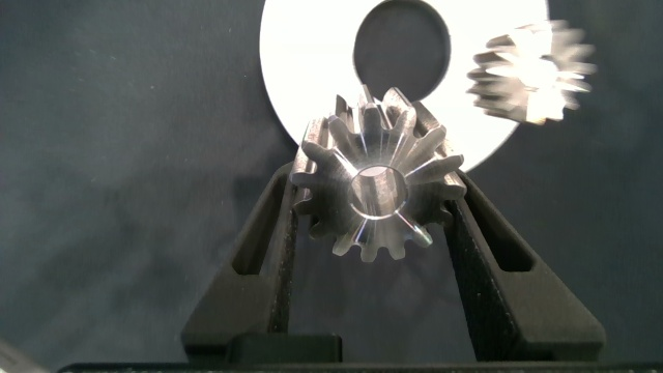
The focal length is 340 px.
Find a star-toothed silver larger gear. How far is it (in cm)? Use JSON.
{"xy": [376, 179], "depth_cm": 10.0}
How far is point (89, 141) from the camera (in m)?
0.181
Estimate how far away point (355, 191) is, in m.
0.100
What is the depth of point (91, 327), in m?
0.212
